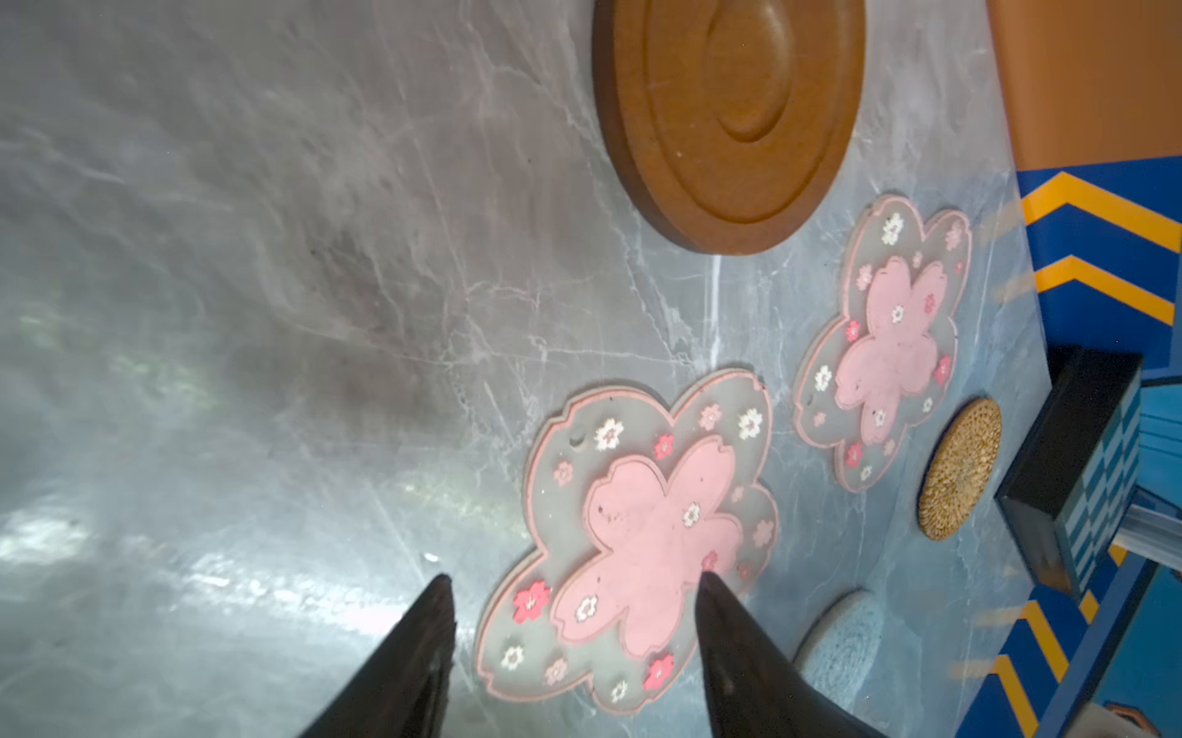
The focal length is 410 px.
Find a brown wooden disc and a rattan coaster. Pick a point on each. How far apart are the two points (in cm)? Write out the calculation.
Brown wooden disc: pixel (728, 83), depth ≈ 13.2 cm
Rattan coaster: pixel (958, 472), depth ≈ 30.7 cm
Gap across the image ≈ 28.4 cm
Depth gap = 30.7 - 13.2 = 17.5 cm
Total distance = √(gap across the image² + depth gap²) = √(28.4² + 17.5²) = 33.4 cm
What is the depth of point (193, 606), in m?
0.104
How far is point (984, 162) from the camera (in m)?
0.231
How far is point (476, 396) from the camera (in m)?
0.125
